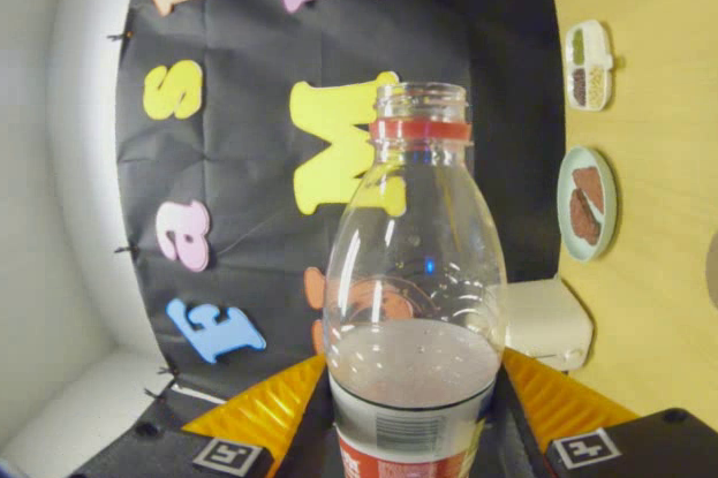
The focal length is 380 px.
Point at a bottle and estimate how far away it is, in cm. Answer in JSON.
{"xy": [418, 278], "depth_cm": 10.0}
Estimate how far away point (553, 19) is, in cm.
73.2
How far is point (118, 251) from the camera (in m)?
1.310
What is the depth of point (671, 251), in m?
0.378
